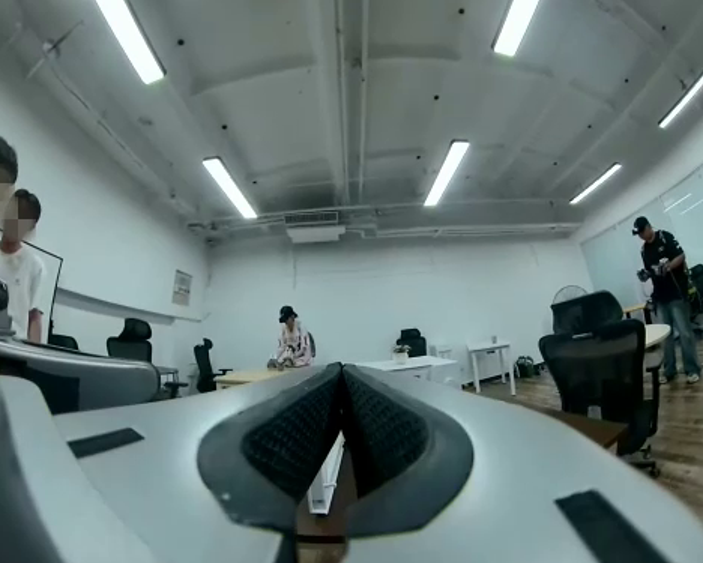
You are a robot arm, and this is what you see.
Which is closer: the surface at (488, 383), the surface at (164, 123)?

Between the surface at (488, 383) and the surface at (164, 123), the one closer to the camera is the surface at (164, 123).

At what distance from the camera does the surface at (311, 243) appear?

Relative to the camera, the surface at (311, 243) sits at a depth of 4.50 metres.

Which one is closer up, the surface at (379, 168) or the surface at (239, 135)?

Of the surface at (379, 168) and the surface at (239, 135), the shallower in depth is the surface at (239, 135).

